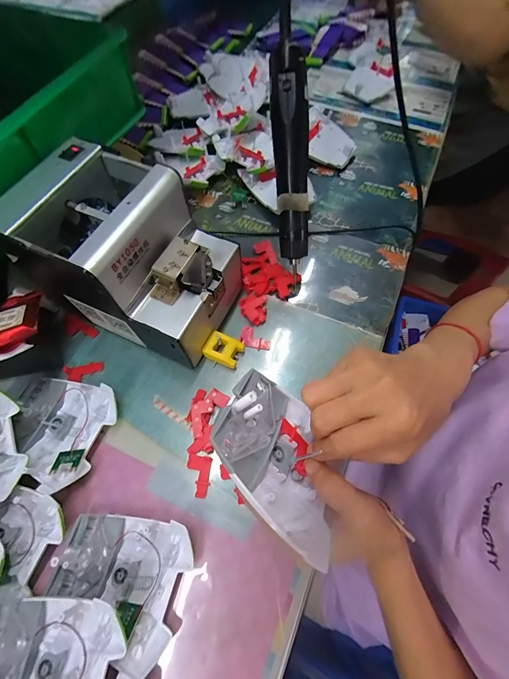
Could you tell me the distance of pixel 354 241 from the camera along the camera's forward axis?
41.3cm

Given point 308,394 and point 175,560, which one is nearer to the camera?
point 308,394

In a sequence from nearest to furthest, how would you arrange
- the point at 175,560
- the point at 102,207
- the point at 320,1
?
the point at 175,560, the point at 102,207, the point at 320,1

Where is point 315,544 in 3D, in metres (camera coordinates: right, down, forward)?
(0.037, 0.124, 0.181)

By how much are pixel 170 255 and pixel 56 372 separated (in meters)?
0.196

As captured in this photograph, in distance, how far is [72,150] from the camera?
270 millimetres

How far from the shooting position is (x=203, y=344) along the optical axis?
332 millimetres

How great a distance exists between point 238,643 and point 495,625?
0.184 meters

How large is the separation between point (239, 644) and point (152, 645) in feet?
0.223

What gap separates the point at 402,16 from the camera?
0.673 metres

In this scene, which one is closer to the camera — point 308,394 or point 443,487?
point 308,394

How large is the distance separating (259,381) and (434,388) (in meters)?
0.119

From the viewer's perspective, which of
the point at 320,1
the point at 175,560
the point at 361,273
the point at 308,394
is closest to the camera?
the point at 308,394

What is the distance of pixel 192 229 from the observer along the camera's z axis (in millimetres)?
316

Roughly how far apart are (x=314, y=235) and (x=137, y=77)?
0.472 m

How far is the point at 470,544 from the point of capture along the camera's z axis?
0.220m

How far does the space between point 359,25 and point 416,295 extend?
741 millimetres

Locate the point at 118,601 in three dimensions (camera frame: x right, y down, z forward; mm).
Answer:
(-112, 215, 245)

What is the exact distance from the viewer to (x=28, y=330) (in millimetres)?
271

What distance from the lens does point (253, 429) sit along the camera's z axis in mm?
196

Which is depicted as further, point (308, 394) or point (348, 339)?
point (348, 339)

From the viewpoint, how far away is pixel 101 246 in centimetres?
22.7

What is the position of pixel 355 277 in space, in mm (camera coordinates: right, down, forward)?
(132, -82, 392)
